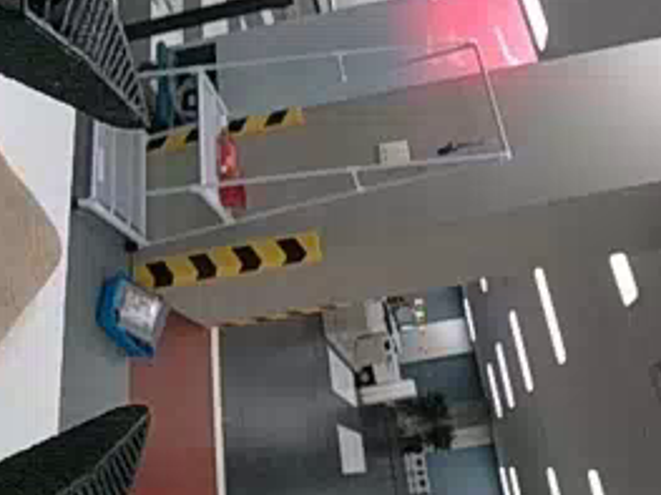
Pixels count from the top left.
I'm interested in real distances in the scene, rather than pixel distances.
direct distance the spot at (659, 413)–the spot at (182, 106): 367 centimeters
direct distance the spot at (370, 383)–the spot at (209, 54): 712 centimeters
direct distance the spot at (179, 38)–the spot at (546, 109): 210 centimeters
the spot at (659, 413) z distance from camera: 365 centimeters
estimated depth of the spot at (209, 54): 274 centimeters
depth to the spot at (182, 106): 263 centimeters
nearer the camera, the spot at (179, 38) or the spot at (370, 383): The spot at (179, 38)
